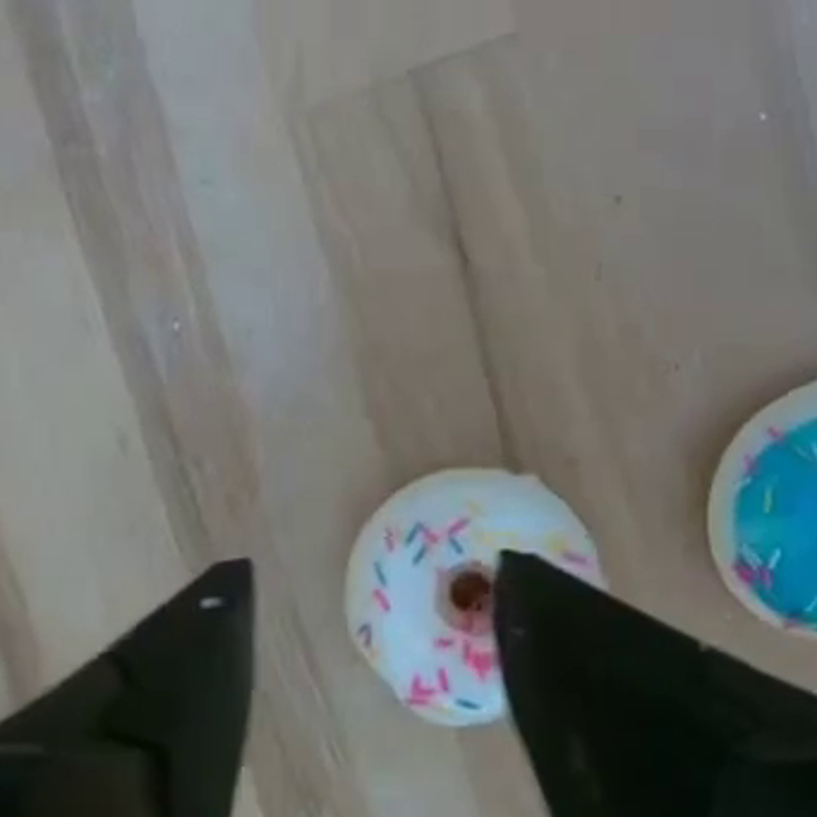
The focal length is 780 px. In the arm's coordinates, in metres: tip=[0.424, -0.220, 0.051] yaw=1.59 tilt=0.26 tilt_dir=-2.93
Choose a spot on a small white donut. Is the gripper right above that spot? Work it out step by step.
Small white donut: pixel (463, 516)
Where the gripper would land: (358, 505)
Offset right in the image ≈ 0.020 m
Offset up in the image ≈ 0.001 m
Image right, in the arm's axes = (cos(yaw), sin(yaw)) = (cos(1.59), sin(1.59)) = (-0.019, 1.000)
Image up, in the arm's axes = (-sin(yaw), cos(yaw)) = (-1.000, -0.019)
Move = offset right * image right + offset up * image up = 0.020 * (-0.019, 1.000) + 0.001 * (-1.000, -0.019) = (-0.001, 0.020) m
New position = tip + move = (0.424, -0.220) + (-0.001, 0.020) = (0.423, -0.200) m
Distance to move = sqrt((-0.001)^2 + 0.020^2) = 0.02002 m
Lined up (within 0.02 m)? 0.02002 >= 0.02, so no
